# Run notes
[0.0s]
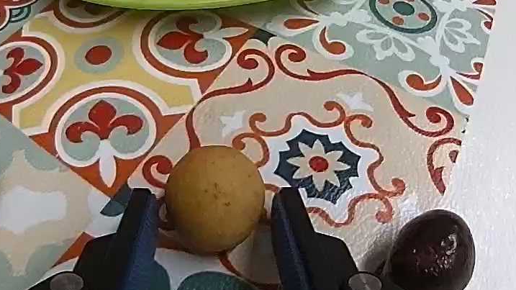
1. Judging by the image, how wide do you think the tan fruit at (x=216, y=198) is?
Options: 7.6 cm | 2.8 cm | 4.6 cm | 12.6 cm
2.8 cm
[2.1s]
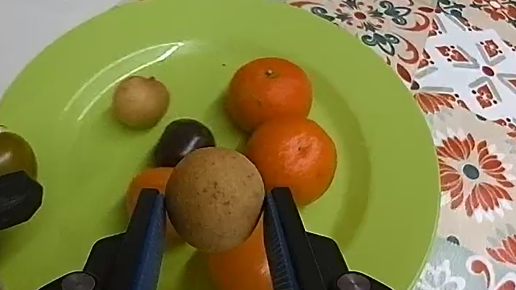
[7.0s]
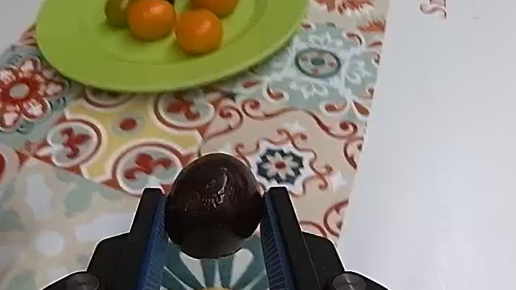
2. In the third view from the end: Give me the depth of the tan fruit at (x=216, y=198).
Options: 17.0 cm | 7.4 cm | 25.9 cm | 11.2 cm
11.2 cm
